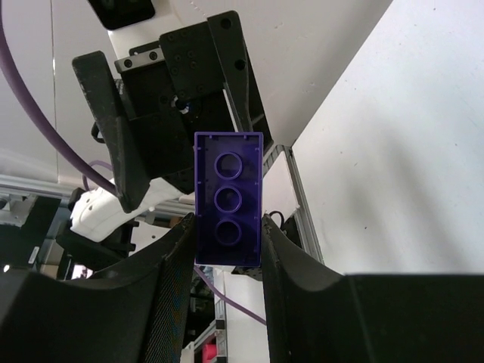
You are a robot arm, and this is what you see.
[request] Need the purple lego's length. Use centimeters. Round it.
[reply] 6
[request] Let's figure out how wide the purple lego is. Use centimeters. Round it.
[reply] 3
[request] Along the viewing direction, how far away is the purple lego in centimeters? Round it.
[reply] 14
